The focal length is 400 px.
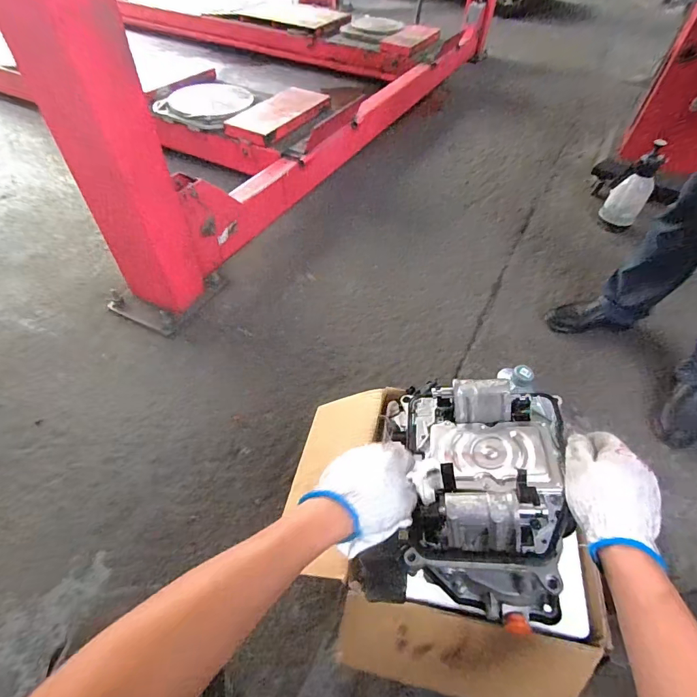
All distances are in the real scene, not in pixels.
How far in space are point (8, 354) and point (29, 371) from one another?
7.3 cm

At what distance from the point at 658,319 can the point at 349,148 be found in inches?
55.00

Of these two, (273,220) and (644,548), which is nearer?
(644,548)

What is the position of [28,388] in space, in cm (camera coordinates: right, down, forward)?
(-83.3, 10.4, 104.3)

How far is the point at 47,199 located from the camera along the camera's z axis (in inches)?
59.54

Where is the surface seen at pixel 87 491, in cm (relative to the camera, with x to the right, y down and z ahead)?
(-56.1, 30.7, 86.1)

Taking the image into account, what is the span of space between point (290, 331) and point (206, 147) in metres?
1.181

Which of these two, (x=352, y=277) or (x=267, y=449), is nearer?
(x=267, y=449)

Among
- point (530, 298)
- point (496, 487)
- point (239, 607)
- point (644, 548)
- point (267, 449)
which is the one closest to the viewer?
point (239, 607)

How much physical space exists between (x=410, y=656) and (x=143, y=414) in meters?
0.785

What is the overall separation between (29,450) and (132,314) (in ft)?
1.424

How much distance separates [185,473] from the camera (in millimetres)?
894

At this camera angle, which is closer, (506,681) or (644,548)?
(644,548)

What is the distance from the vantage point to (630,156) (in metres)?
1.718

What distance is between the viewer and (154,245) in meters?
1.018

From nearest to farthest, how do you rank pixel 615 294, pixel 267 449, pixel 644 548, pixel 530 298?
1. pixel 644 548
2. pixel 267 449
3. pixel 615 294
4. pixel 530 298

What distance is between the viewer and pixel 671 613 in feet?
0.999

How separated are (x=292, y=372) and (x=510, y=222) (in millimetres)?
1139

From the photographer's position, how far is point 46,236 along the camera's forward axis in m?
1.395

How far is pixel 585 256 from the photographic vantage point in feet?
4.817

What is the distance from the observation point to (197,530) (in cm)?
78.8

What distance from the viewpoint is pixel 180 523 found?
0.808 metres

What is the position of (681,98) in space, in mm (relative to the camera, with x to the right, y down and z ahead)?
(1236, -929, 1488)
